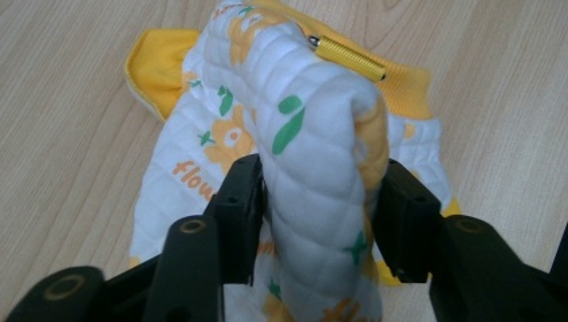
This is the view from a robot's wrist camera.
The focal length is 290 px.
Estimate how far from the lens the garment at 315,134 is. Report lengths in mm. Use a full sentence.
The estimated depth of the garment at 315,134 from the camera is 68 mm.

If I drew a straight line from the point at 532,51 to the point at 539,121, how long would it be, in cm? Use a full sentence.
The distance of the point at 532,51 from the point at 539,121 is about 4.0 cm.

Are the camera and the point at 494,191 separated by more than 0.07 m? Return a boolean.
True

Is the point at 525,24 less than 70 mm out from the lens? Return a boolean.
False

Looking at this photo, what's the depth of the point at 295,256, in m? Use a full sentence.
From the lens, the point at 295,256 is about 0.074 m away.

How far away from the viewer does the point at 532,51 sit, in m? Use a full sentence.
From the viewpoint of this photo, the point at 532,51 is 0.164 m away.

